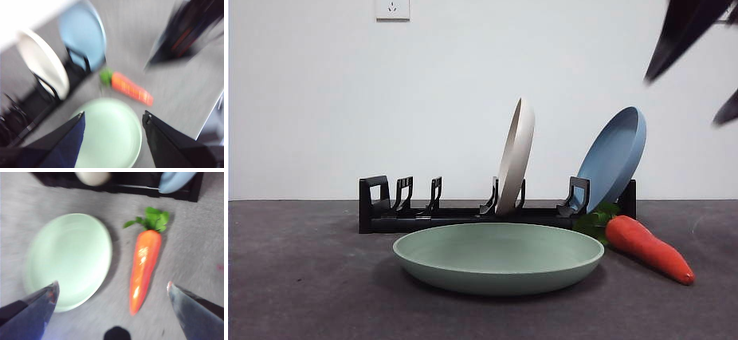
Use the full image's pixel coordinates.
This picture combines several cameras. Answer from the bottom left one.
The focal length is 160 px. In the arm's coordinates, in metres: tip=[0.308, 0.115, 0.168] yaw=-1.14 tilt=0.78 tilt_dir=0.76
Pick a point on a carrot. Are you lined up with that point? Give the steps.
Carrot: pixel (144, 263)
Going straight down, the gripper lands at: (140, 300)
Gap right in the image ~ 0.012 m
Gap up in the image ~ 0.055 m
Image right, in the arm's axes = (cos(yaw), sin(yaw)) = (cos(-1.14), sin(-1.14)) = (0.418, -0.909)
Image up, in the arm's axes = (-sin(yaw), cos(yaw)) = (0.909, 0.418)
Move = gap right * image right + gap up * image up = 0.012 * (0.418, -0.909) + 0.055 * (0.909, 0.418) = (0.055, 0.012) m
Target = tip + move = (0.308, 0.115) + (0.055, 0.012) = (0.363, 0.127) m
Length of the move = sqrt(0.055**2 + 0.012**2) = 0.056 m
Lined up (within 0.02 m)? 0.056 >= 0.02, so no
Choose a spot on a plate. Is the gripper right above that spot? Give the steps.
Plate: pixel (68, 259)
Going straight down, the gripper lands at: (140, 300)
Gap right in the image ~ -0.154 m
Gap up in the image ~ 0.088 m
Image right, in the arm's axes = (cos(yaw), sin(yaw)) = (cos(-1.14), sin(-1.14)) = (0.418, -0.909)
Image up, in the arm's axes = (-sin(yaw), cos(yaw)) = (0.909, 0.418)
Move = gap right * image right + gap up * image up = -0.154 * (0.418, -0.909) + 0.088 * (0.909, 0.418) = (0.016, 0.177) m
Target = tip + move = (0.308, 0.115) + (0.016, 0.177) = (0.324, 0.292) m
Length of the move = sqrt(0.016**2 + 0.177**2) = 0.178 m
Lined up (within 0.02 m)? 0.178 >= 0.02, so no
